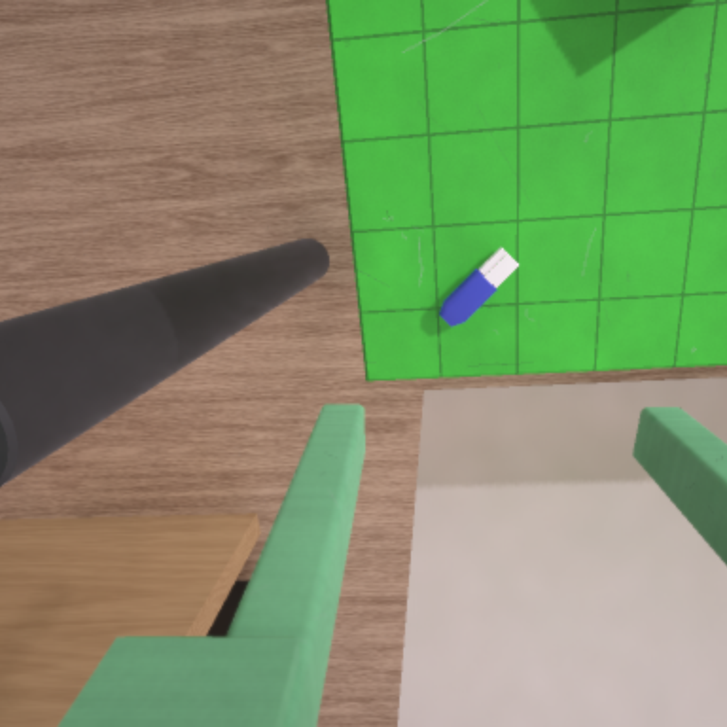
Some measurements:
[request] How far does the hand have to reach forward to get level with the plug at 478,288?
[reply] approx. 10.5 centimetres
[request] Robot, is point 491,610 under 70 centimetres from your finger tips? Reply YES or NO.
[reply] YES
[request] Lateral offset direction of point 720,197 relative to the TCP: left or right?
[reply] right
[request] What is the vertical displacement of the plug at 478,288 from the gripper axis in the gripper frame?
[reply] up 2.0 centimetres
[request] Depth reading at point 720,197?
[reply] approx. 21.6 centimetres
